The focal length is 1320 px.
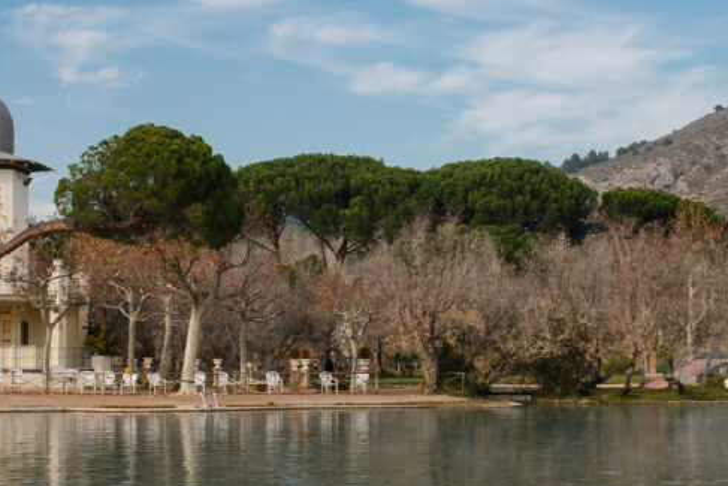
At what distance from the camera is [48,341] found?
41687 millimetres

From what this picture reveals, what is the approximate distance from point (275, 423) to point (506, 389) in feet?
55.3

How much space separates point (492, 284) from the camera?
45783 mm

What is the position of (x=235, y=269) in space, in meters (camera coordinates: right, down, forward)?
(-4.77, 1.01, 48.96)

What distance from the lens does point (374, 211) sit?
68040 millimetres

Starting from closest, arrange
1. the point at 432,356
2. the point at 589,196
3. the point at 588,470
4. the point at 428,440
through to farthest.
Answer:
the point at 588,470, the point at 428,440, the point at 432,356, the point at 589,196

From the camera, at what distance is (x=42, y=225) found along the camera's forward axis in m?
47.5

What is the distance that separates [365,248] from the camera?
67.6 metres

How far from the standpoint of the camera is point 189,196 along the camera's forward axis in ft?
147

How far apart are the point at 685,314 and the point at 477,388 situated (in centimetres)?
1196

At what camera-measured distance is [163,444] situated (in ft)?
82.9

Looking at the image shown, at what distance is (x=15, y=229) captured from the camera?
164ft

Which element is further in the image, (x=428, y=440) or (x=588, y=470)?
(x=428, y=440)

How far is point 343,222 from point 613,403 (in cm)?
2824

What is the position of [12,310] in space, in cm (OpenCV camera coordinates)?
(-1358, 264, 5035)

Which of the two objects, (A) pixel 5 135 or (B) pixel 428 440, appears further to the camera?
(A) pixel 5 135

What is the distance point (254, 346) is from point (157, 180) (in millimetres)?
10840

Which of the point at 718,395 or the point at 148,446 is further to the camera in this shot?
the point at 718,395

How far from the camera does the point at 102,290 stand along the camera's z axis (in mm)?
47011

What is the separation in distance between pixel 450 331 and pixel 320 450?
1962cm

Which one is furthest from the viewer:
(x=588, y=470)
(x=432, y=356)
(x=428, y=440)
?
(x=432, y=356)

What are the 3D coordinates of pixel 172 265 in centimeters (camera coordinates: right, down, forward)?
(-596, 71, 4094)

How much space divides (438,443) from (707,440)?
553cm
